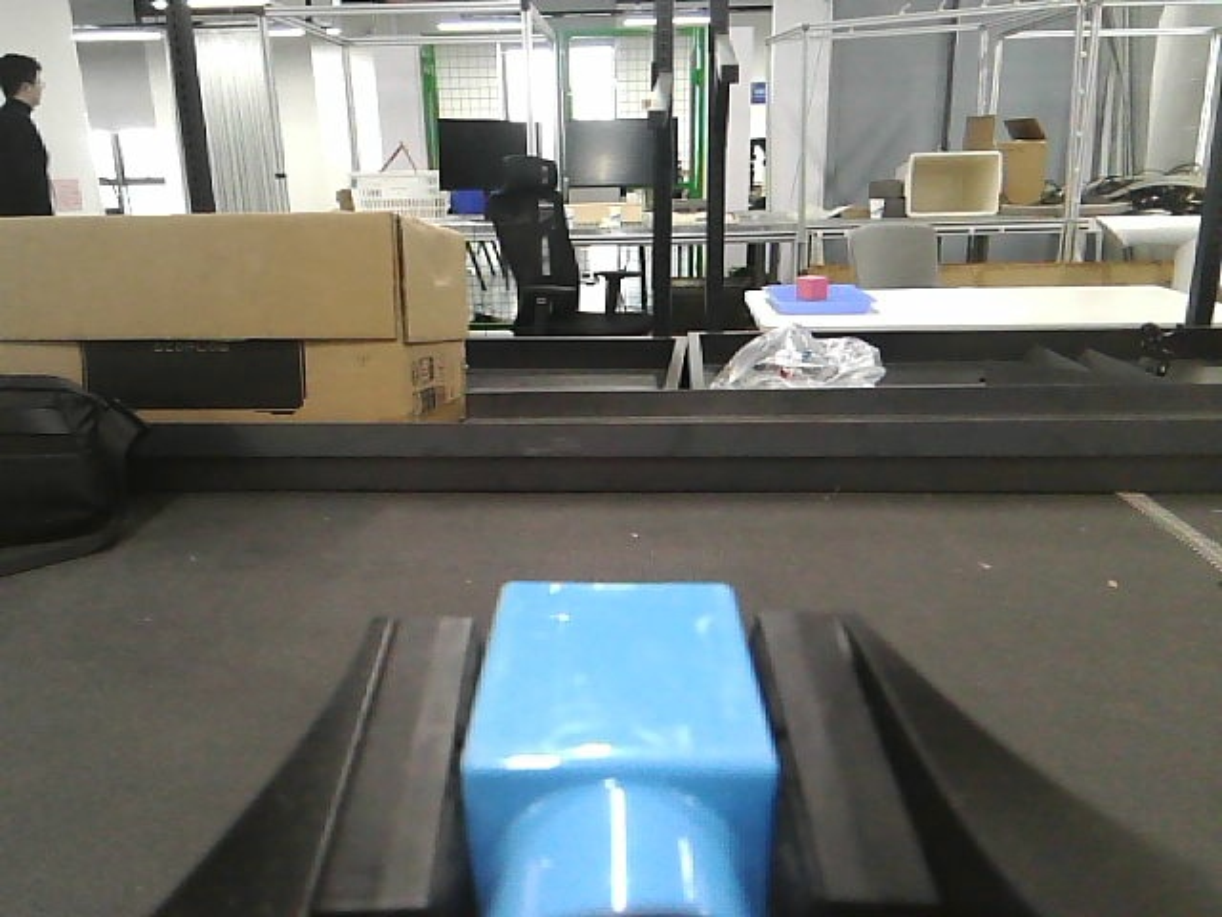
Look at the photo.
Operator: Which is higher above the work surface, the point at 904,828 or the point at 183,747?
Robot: The point at 904,828 is higher.
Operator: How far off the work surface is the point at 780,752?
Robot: It's 29.4 cm up.
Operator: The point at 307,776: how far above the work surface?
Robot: It's 29.4 cm up.
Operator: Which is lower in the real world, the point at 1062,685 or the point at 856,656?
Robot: The point at 1062,685 is lower.
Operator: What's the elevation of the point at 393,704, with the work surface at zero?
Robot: Its height is 29.6 cm.
